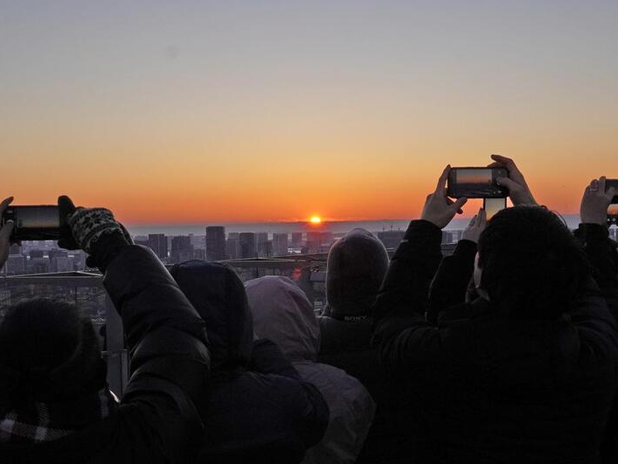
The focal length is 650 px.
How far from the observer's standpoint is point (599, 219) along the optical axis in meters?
2.56

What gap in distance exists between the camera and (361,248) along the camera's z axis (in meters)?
2.73

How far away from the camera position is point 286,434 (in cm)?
185

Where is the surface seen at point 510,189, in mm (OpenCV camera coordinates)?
(766, -163, 2441)

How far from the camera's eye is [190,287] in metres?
1.95

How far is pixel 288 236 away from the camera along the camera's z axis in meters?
6.23

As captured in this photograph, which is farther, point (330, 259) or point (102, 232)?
point (330, 259)

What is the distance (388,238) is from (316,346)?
3680 mm

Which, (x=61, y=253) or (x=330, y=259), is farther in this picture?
(x=61, y=253)

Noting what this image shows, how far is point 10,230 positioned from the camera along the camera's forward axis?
6.71ft

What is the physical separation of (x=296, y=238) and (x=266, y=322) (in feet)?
14.6

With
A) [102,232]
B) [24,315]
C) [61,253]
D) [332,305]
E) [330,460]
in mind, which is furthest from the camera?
[61,253]

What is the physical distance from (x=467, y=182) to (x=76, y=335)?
1577mm

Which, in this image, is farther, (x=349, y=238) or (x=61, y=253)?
(x=61, y=253)

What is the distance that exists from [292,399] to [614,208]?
2018mm

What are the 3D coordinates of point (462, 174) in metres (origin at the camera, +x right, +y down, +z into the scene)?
(0.59, -0.22, 2.48)

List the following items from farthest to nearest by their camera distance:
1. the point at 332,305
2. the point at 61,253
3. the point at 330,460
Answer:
the point at 61,253 > the point at 332,305 > the point at 330,460

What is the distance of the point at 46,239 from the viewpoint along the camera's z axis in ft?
6.88

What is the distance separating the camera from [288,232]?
651cm

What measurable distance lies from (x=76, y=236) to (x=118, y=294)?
32cm

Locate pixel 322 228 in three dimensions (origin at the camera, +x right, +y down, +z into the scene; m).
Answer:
(0.16, -0.04, 7.99)

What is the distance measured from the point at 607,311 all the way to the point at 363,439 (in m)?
0.98

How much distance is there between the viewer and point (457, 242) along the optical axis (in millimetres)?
2501
